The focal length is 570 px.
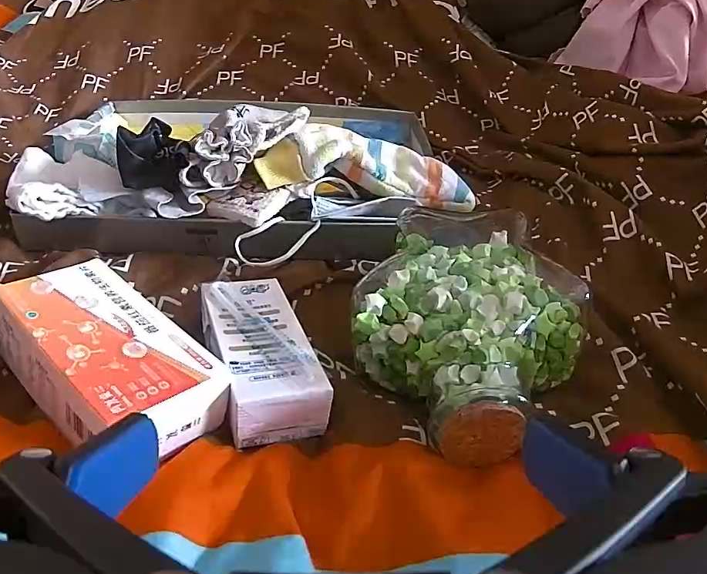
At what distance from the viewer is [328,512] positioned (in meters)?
0.25

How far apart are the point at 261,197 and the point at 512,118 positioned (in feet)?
1.16

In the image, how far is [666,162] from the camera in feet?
1.48

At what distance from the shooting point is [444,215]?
383 millimetres

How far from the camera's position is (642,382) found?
12.33 inches

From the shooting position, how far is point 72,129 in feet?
1.52

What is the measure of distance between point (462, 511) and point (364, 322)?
4.68 inches

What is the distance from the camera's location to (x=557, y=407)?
1.026 ft

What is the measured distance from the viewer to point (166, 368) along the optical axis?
27.0 centimetres

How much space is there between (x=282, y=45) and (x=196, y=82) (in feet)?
0.43

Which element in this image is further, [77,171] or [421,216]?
[77,171]

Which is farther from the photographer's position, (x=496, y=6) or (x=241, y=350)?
(x=496, y=6)

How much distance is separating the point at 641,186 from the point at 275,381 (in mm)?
364

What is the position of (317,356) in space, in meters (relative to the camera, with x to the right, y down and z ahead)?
(-0.022, 0.042, 0.347)

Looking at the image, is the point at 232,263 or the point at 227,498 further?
the point at 232,263

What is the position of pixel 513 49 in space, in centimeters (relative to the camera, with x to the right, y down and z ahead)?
(26.4, -38.8, 85.6)

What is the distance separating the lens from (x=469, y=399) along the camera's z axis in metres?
0.27

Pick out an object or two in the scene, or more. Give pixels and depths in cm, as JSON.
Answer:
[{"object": "black sock", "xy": [149, 159], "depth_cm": 38.9}, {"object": "brown PF blanket", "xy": [642, 209], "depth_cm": 44.5}, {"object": "striped cloth", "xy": [395, 170], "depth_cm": 43.4}, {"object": "grey shallow tray", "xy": [118, 233], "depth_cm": 40.6}, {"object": "face mask", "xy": [345, 207], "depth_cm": 42.3}, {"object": "grey scrunchie", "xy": [233, 151], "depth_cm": 39.0}]
